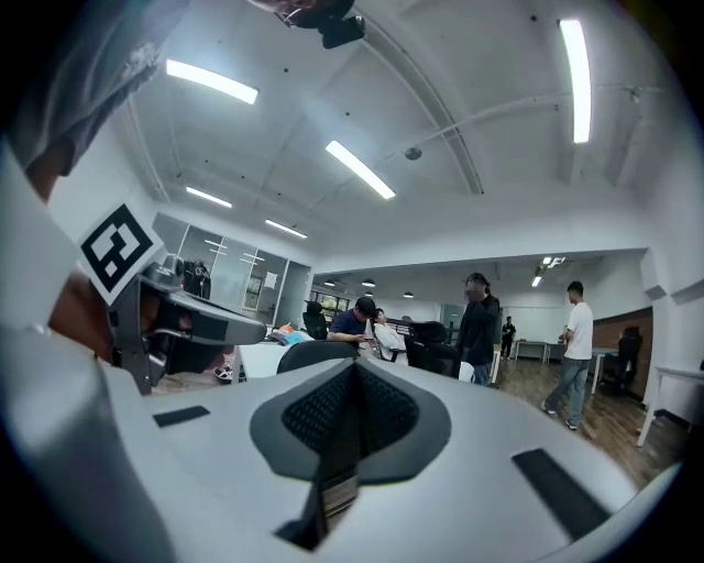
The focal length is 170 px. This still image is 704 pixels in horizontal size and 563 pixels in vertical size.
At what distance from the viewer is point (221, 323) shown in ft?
0.416

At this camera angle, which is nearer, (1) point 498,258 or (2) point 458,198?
(1) point 498,258

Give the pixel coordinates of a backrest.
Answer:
(315,355)

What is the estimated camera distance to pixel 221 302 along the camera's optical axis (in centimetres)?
441.2

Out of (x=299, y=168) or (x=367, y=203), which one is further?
(x=367, y=203)

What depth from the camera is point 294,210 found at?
5065mm

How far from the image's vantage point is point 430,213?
320.6 cm

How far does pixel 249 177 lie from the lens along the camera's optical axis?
3778 mm

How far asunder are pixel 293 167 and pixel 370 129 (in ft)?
6.784

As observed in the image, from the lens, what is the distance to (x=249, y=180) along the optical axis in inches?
154.35

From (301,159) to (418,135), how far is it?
93.53 inches

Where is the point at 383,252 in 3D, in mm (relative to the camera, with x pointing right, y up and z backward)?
(752, 626, -4023)

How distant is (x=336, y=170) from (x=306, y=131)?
3.425 ft

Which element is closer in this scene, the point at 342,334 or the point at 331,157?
the point at 342,334

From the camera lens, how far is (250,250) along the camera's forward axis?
505.6 cm

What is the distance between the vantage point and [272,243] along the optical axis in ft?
17.891

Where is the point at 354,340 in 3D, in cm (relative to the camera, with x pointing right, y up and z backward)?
(2.0, -67.3, -171.3)

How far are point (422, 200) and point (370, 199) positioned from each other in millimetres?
1260
